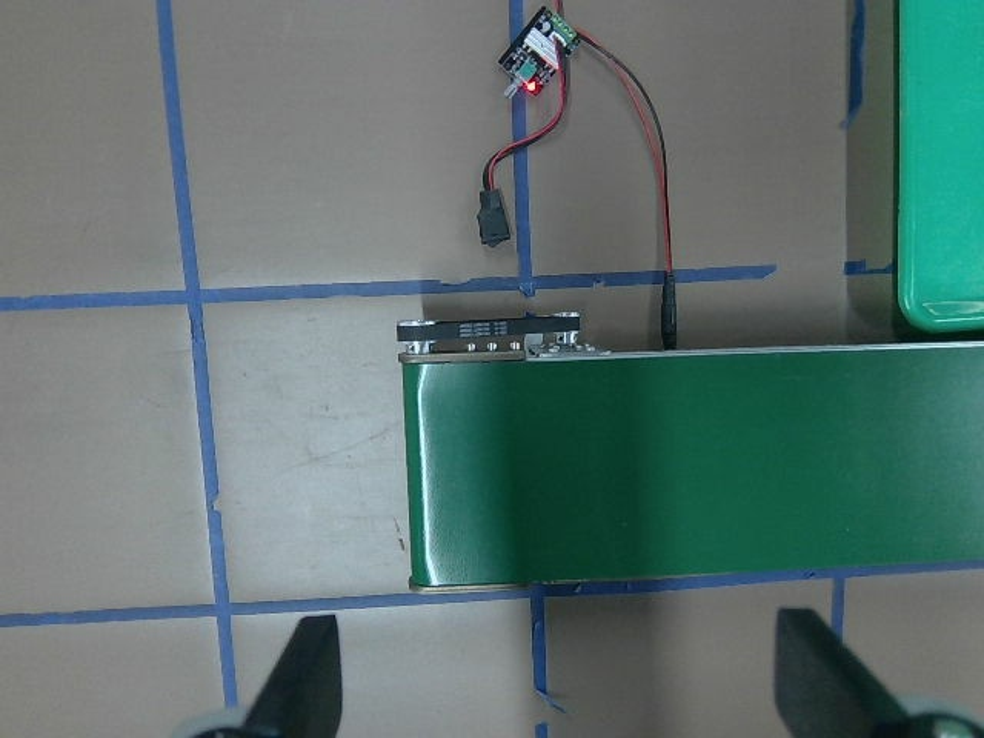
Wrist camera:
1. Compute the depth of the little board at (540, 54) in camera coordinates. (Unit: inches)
19.2 inches
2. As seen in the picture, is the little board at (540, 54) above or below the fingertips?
above
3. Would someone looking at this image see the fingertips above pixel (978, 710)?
yes
